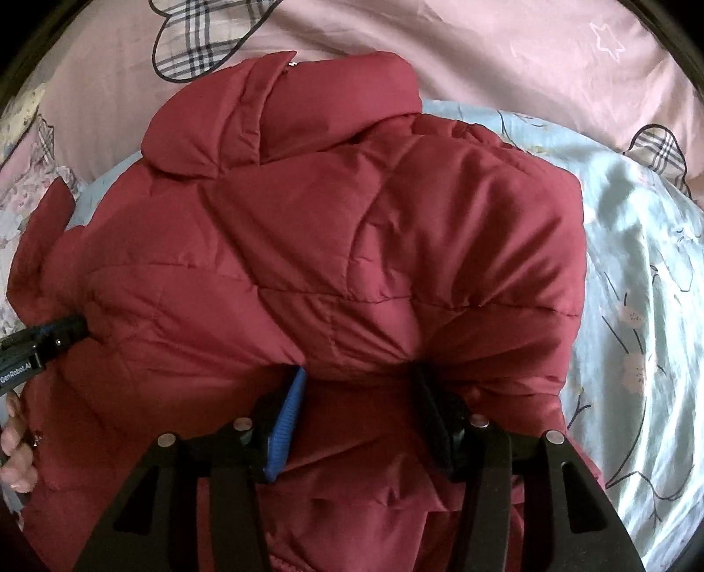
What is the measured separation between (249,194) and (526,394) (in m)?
0.145

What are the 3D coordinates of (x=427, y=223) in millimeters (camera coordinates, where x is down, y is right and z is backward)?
(-29, 26, -96)

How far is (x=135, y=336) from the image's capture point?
0.346 feet

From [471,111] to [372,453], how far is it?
11.10 inches

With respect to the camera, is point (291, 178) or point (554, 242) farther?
point (291, 178)

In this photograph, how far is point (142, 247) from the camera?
0.363 ft

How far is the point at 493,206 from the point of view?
0.090 metres

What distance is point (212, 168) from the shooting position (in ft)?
0.576

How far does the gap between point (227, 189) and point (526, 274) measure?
142 millimetres

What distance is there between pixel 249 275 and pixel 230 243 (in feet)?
0.063

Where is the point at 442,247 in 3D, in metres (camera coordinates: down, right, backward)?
(-0.020, 0.032, -0.096)

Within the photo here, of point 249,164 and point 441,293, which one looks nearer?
point 441,293

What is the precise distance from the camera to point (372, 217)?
0.102m

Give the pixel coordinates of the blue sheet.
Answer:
(637, 272)

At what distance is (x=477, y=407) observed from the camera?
88mm

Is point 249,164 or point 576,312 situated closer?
point 576,312

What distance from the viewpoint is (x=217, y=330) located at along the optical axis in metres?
0.106

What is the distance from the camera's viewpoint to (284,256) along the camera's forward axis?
4.25 inches
